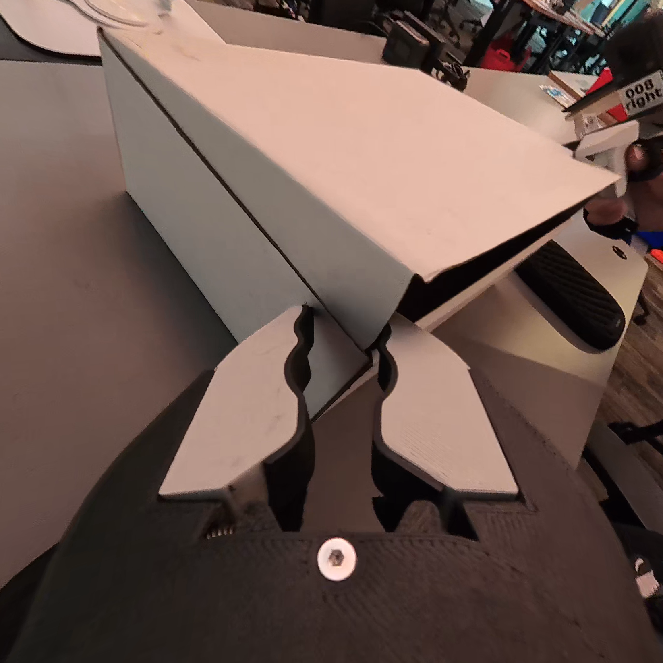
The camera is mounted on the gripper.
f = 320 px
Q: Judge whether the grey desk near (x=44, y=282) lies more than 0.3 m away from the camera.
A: No
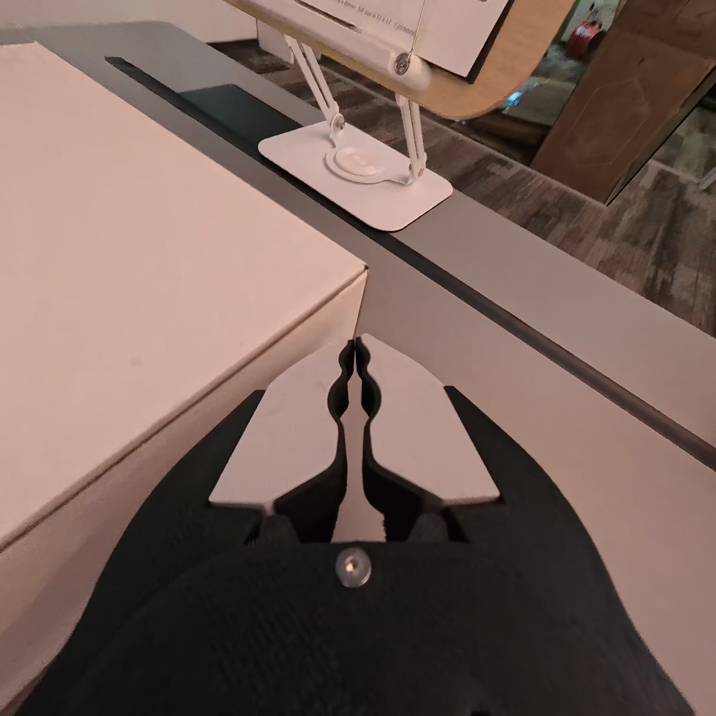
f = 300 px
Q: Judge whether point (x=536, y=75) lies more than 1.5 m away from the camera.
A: Yes
